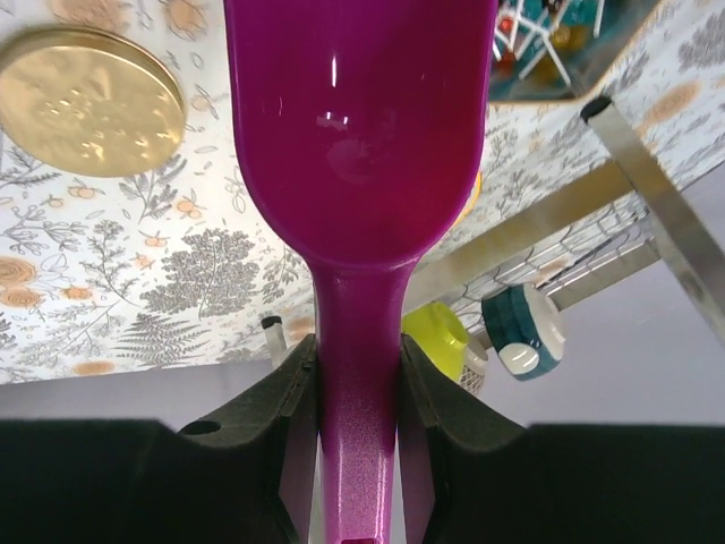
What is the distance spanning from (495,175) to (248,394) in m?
0.342

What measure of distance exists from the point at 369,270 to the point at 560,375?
25.21 inches

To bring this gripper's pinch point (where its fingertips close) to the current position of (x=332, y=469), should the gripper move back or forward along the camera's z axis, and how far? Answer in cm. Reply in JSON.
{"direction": "back", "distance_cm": 2.6}

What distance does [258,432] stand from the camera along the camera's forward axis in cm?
6.2

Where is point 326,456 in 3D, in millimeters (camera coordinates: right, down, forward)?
(-10, 49, 122)

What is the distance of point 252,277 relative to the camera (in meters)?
0.417

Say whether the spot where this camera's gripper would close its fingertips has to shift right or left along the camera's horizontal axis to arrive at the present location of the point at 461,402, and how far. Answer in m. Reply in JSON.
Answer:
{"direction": "right", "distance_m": 0.020}

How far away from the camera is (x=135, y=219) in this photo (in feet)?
1.005

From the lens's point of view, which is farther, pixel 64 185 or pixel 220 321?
pixel 220 321

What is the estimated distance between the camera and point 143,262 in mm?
352

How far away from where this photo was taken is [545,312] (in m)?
0.492

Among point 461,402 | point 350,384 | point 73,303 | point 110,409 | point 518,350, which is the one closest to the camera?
point 461,402

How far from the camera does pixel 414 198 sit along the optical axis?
0.342 feet

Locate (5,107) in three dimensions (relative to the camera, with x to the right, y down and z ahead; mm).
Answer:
(-163, -78, 201)

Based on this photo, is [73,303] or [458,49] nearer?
[458,49]

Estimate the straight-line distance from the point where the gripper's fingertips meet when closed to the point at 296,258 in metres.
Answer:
0.272

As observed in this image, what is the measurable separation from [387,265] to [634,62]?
30.8cm

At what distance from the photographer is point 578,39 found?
9.56 inches

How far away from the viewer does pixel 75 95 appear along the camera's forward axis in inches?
8.08

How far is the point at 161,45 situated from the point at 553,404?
26.08 inches

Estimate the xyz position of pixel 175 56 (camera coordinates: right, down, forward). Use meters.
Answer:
(-0.091, -0.107, 0.214)

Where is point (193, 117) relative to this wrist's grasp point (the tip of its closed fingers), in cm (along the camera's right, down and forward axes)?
(-9.4, -10.8, 9.8)

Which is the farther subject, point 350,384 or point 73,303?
point 73,303

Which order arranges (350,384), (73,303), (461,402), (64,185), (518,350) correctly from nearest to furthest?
(461,402) → (350,384) → (64,185) → (73,303) → (518,350)

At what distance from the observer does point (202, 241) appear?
0.351 metres

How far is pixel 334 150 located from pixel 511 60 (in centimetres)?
20.3

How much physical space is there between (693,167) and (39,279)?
624mm
